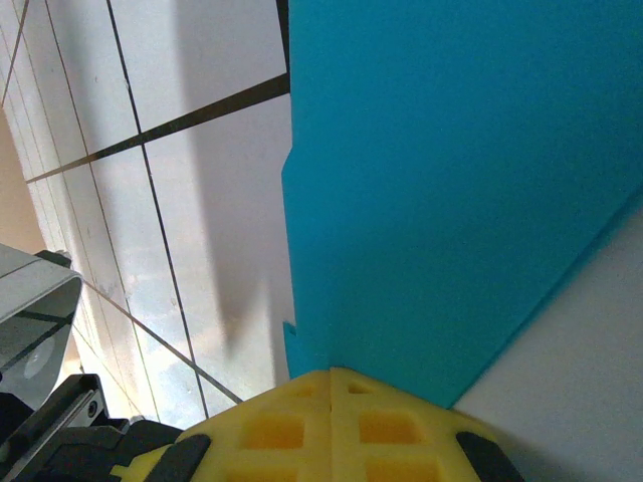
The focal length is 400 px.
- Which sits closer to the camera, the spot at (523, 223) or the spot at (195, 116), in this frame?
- The spot at (523, 223)
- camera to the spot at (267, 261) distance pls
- 0.105 m
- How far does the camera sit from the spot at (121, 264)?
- 0.236 m
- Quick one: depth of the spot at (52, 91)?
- 0.256 m
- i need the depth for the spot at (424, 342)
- 0.071 m
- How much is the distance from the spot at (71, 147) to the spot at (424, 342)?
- 0.273 m
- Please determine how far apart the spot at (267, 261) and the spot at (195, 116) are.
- 0.048 m
